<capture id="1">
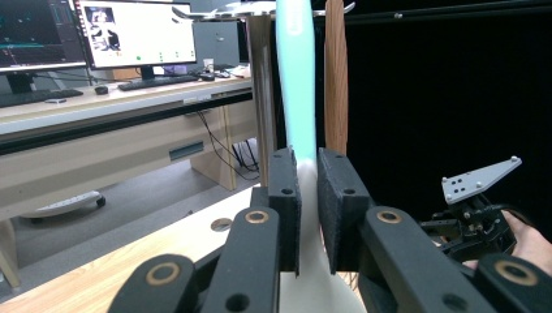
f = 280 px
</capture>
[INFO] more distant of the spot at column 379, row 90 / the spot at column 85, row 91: The spot at column 85, row 91
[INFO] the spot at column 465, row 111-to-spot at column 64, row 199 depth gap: 304 millimetres
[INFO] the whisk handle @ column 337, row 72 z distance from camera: 210 millimetres
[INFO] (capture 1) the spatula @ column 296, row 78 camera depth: 102 millimetres
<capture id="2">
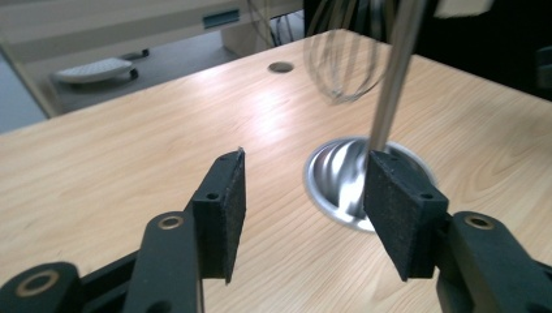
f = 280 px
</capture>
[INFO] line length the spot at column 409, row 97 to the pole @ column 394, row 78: 252 millimetres
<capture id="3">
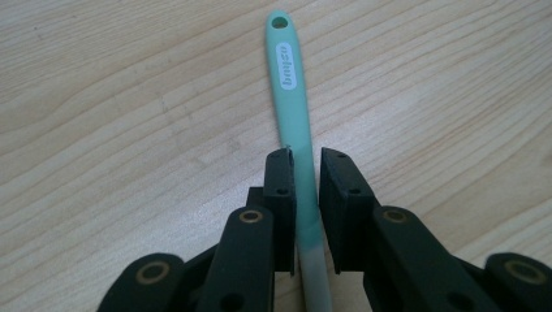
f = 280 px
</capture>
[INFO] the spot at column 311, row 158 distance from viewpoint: 100 millimetres
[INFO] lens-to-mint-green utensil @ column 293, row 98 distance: 114 millimetres
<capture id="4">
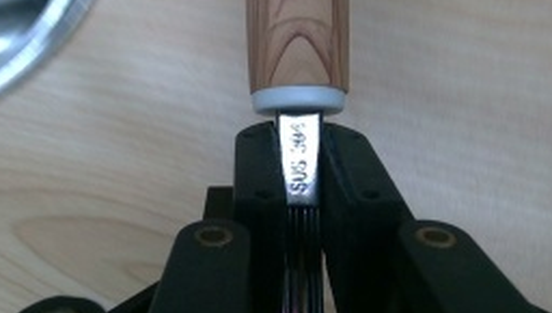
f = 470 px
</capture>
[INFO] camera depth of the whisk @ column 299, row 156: 96 millimetres
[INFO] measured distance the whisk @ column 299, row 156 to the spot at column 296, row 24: 27 millimetres
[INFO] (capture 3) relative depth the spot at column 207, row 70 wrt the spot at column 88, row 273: 25 millimetres
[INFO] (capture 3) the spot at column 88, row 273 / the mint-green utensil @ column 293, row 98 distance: 105 millimetres
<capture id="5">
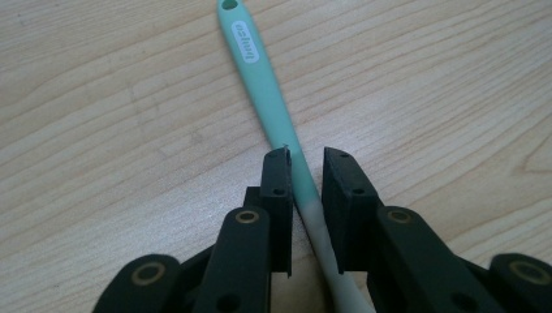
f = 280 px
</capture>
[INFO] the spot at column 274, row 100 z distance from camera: 117 millimetres
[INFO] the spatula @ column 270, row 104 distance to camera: 117 millimetres
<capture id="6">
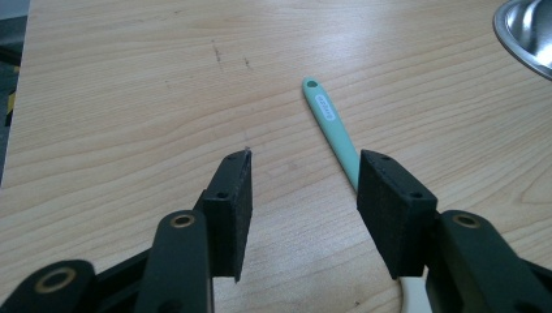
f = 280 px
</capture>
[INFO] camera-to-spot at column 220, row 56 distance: 232 millimetres
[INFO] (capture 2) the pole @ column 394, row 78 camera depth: 236 millimetres
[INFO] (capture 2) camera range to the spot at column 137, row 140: 390 millimetres
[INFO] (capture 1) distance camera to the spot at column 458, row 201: 322 millimetres
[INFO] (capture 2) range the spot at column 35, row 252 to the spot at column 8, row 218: 68 millimetres
